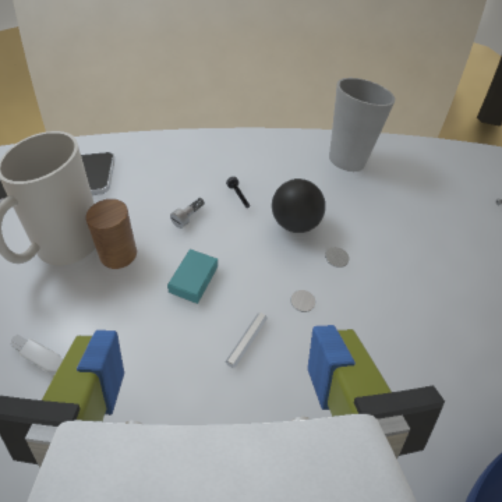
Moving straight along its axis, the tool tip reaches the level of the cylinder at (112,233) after twenty centimetres.
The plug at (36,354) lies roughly twenty-two centimetres from the fingertips.
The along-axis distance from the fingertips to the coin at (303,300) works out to nineteen centimetres.
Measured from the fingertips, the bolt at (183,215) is twenty-six centimetres away.
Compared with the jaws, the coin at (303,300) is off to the right.
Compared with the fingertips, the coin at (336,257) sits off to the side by twelve centimetres to the right.
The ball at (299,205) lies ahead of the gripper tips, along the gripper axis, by twenty-three centimetres.
